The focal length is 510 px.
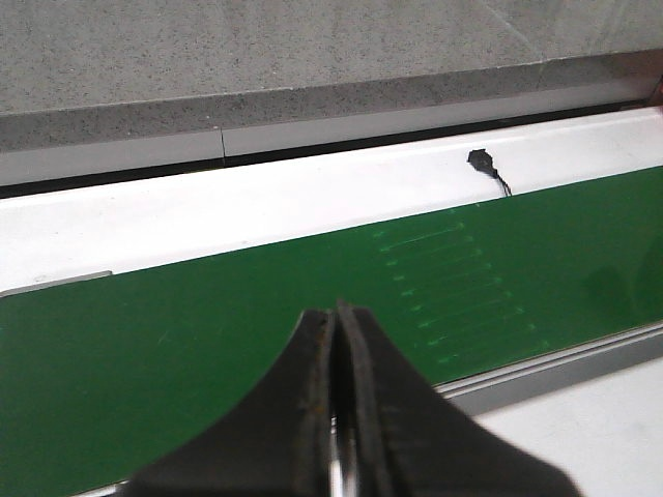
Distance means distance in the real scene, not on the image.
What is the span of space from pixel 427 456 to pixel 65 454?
29.6 centimetres

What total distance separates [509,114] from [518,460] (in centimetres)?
64.4

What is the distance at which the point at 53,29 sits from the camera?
571mm

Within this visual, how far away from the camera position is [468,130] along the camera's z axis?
64.6 centimetres

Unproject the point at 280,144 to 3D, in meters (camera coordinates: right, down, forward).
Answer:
(-0.060, -0.093, 0.580)

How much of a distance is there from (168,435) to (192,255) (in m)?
0.207

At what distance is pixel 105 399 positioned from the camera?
312 mm

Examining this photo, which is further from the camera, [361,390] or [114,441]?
[114,441]

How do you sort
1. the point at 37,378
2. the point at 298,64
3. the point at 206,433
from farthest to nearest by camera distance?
the point at 298,64 → the point at 37,378 → the point at 206,433

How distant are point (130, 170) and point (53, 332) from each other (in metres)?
0.248

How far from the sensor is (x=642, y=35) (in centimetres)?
64.2

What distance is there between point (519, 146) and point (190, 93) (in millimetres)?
392

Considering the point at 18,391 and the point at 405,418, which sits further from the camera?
the point at 18,391

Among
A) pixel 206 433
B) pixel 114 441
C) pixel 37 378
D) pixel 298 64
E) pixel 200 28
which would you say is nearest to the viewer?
pixel 206 433

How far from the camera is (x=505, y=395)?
1.251 ft

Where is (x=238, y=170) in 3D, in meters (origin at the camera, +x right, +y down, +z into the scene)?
(-0.105, -0.062, 0.569)

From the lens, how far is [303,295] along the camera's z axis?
0.372 m

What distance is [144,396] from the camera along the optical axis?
314 mm

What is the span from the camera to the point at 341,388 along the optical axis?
0.109 m

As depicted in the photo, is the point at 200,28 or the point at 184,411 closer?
the point at 184,411

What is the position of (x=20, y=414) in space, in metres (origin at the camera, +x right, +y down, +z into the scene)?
(-0.185, 0.112, 0.302)

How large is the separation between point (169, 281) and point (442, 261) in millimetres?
209

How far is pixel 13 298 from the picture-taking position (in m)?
0.357
